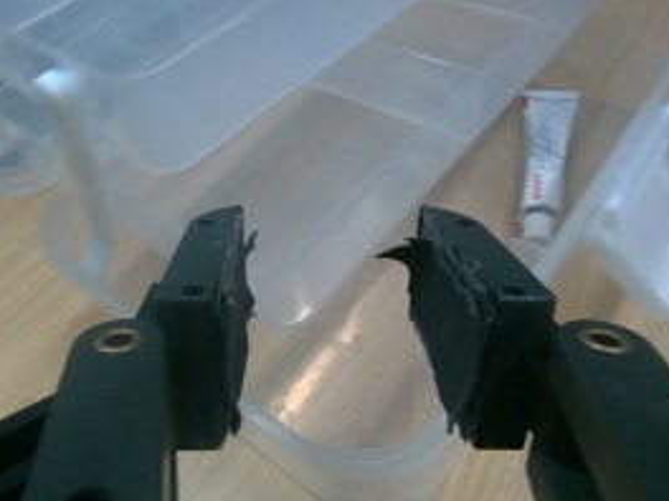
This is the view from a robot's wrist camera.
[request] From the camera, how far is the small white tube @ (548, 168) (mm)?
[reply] ~314 mm.
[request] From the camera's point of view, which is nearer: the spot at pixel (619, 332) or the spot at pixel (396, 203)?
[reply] The spot at pixel (619, 332).
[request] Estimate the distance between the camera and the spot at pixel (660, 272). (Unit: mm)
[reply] ~224 mm.
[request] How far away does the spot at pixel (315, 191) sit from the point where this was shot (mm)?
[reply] ~357 mm.
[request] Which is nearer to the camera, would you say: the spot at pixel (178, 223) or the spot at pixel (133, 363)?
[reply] The spot at pixel (133, 363).
